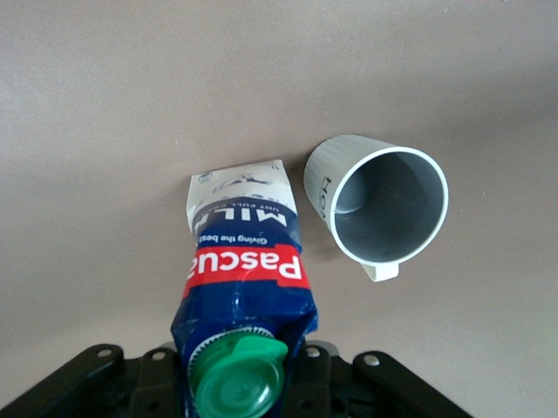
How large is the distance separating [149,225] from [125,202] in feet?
0.092

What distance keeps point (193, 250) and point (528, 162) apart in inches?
13.50

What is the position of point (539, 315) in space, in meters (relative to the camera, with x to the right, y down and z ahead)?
(0.315, 0.126, 0.409)

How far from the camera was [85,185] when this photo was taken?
279 millimetres

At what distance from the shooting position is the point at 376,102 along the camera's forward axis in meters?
0.294

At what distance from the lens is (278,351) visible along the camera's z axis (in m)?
0.106

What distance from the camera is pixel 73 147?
0.268 m

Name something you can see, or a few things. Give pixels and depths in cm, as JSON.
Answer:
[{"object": "milk", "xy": [245, 297], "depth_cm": 11.3}, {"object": "cup", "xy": [383, 205], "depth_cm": 29.4}]

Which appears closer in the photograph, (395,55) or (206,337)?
(206,337)

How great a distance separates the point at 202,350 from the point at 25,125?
0.837ft

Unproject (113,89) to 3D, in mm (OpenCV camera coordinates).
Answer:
(-130, -96, 259)

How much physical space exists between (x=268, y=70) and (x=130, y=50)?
10.5 cm

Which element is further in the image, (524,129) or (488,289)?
(488,289)

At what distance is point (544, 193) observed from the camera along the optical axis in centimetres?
35.3

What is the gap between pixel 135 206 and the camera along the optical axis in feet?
0.955

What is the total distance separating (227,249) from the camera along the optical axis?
0.436 feet

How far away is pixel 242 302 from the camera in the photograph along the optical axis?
111mm
